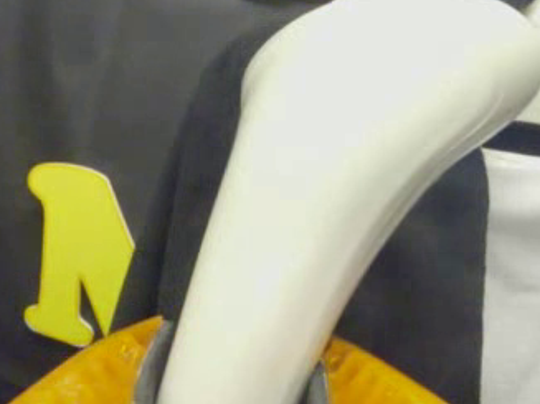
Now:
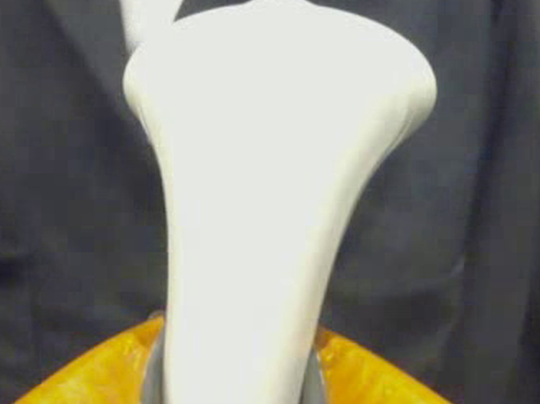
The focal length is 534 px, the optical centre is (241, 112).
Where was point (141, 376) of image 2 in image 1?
on the gripper
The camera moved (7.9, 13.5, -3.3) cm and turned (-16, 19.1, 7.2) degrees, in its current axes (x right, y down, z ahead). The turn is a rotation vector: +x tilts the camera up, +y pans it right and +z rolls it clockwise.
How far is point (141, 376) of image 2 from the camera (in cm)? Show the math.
In image 1: it moves with the camera, so can't triangulate
Depth ≈ 10.7 cm
